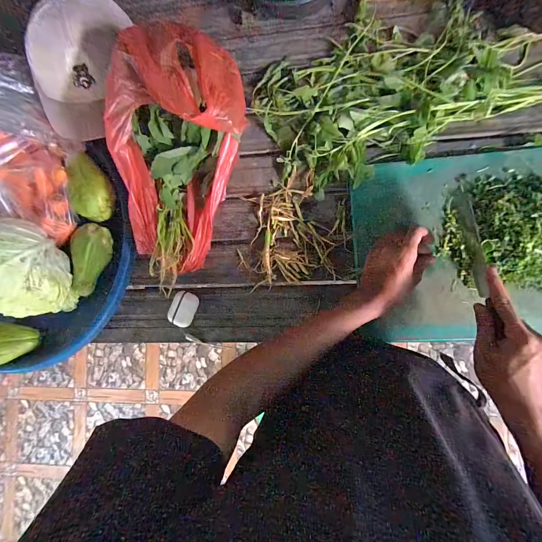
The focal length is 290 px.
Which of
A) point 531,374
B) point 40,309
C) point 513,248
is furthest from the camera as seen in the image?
point 40,309

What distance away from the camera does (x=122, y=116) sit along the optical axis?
1.395 feet

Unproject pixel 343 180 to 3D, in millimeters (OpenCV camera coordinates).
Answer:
(124, -155, 499)

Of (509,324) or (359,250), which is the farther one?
(359,250)

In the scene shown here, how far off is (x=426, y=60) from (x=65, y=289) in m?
0.726

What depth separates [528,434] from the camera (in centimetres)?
32.2

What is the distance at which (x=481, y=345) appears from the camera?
377mm

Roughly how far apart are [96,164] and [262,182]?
0.306 metres

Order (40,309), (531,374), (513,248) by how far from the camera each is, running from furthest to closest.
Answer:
(40,309), (513,248), (531,374)

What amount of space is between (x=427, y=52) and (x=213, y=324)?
23.47 inches

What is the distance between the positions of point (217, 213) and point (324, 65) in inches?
12.86

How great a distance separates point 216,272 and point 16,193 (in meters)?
0.366

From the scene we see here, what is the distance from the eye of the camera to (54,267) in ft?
1.598

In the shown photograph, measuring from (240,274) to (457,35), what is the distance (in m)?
0.541

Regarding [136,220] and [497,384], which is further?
[136,220]

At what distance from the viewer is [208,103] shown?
0.374m

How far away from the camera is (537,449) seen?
12.36 inches

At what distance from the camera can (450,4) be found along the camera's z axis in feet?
1.625

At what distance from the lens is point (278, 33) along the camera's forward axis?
54.9 cm

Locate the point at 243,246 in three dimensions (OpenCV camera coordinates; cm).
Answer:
(-5.0, -4.4, 53.0)

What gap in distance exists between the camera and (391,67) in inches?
19.87

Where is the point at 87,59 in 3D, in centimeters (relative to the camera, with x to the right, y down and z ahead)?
(-31.2, -36.0, 49.7)

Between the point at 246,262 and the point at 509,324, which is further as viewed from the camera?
the point at 246,262
